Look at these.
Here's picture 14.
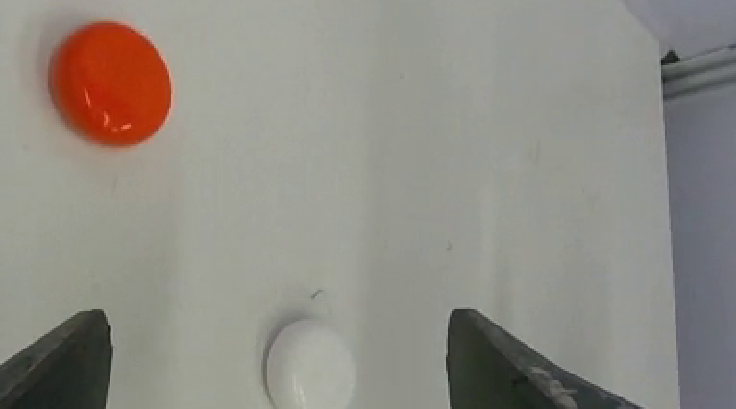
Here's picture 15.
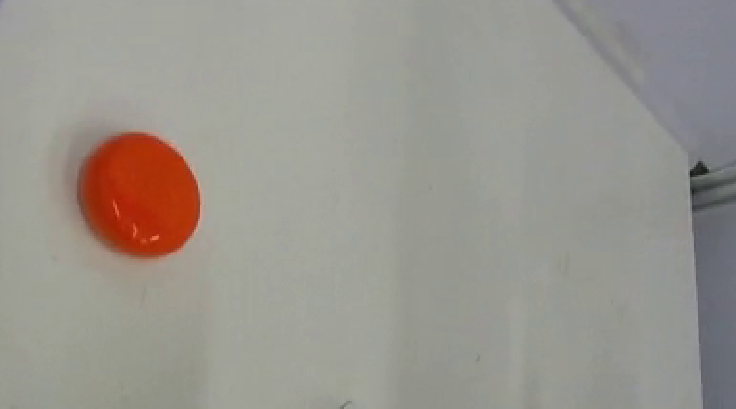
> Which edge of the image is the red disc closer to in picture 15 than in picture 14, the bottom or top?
Bottom
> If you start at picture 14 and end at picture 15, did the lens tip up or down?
Up
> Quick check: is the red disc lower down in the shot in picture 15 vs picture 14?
Yes
